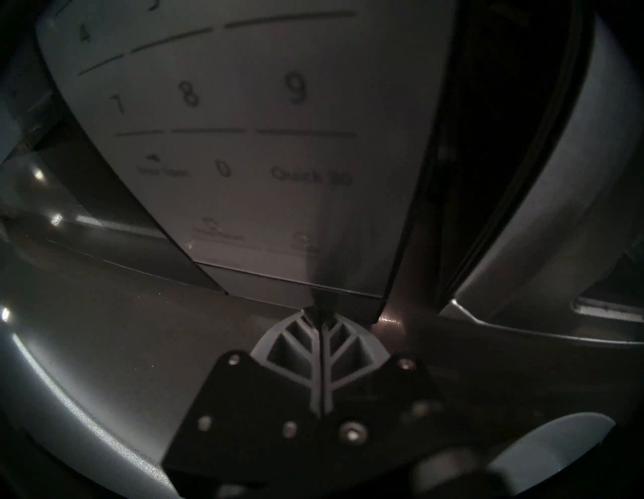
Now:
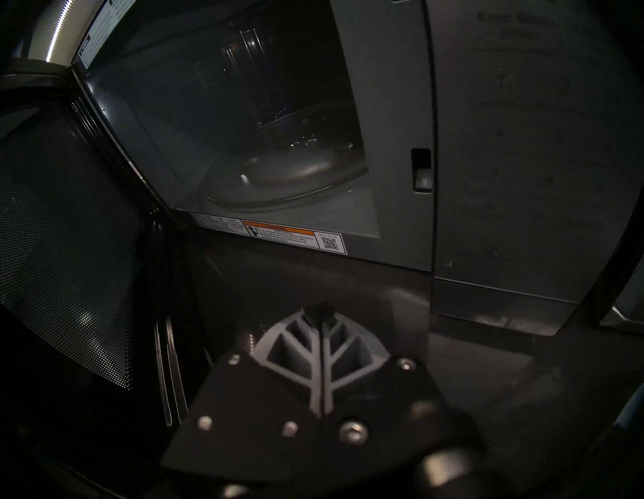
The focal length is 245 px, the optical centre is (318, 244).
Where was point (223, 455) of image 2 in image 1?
on the gripper
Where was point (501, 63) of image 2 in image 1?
moved
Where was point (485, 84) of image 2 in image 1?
moved
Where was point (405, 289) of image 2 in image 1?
hidden
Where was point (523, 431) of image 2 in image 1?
hidden
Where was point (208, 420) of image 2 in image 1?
on the gripper
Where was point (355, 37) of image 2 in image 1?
moved
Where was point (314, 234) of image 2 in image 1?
hidden
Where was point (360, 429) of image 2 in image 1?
on the gripper
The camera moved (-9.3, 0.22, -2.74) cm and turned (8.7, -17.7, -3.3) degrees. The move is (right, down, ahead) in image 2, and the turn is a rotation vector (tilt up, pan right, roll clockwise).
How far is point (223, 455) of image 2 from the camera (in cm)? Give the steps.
Match in image 1: it moves with the camera, so can't triangulate
Depth ≈ 4.3 cm
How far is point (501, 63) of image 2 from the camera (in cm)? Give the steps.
Match in image 1: it moved, so can't triangulate
Depth ≈ 6.0 cm
